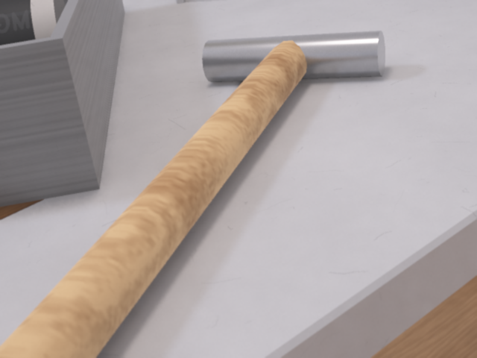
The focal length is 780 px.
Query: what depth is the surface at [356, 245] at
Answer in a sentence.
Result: It's about 29.4 cm away.
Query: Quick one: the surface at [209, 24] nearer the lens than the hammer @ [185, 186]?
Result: no
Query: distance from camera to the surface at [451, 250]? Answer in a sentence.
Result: I'd estimate 29.6 cm.
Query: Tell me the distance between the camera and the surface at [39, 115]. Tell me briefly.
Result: Approximately 35.7 cm.
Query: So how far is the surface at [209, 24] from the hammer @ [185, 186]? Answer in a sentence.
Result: I get 35.9 cm.
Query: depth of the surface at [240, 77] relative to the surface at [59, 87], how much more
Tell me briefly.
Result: 13.5 cm.
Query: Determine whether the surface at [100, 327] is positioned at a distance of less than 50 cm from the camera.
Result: yes
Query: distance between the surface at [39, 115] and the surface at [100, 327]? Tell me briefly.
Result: 14.5 cm or so.
